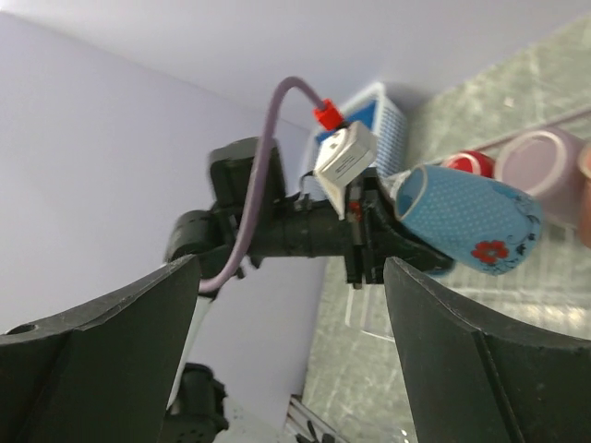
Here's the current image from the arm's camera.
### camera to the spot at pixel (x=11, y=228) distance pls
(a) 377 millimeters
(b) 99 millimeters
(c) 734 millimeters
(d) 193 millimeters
(c)

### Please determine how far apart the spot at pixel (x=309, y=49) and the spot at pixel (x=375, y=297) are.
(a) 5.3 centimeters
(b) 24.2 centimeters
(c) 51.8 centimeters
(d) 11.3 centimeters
(c)

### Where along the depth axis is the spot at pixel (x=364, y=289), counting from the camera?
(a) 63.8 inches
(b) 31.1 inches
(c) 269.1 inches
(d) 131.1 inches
(b)

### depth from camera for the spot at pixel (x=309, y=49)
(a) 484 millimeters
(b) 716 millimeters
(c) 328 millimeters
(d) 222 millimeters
(b)

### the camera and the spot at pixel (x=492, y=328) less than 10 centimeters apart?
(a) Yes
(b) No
(a)

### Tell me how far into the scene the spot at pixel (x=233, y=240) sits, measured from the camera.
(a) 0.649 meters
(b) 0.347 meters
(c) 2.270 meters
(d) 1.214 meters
(b)

